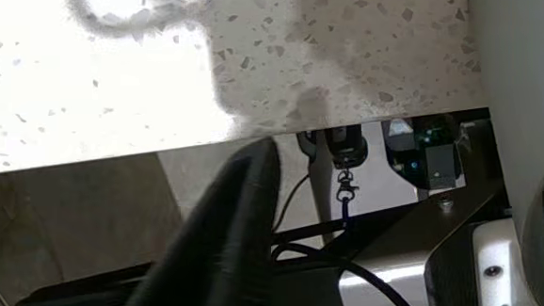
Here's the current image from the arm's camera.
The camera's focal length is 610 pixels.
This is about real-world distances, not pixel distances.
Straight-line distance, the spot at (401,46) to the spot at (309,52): 3 cm.
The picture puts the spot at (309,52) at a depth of 21 cm.
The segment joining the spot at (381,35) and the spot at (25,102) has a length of 13 cm.
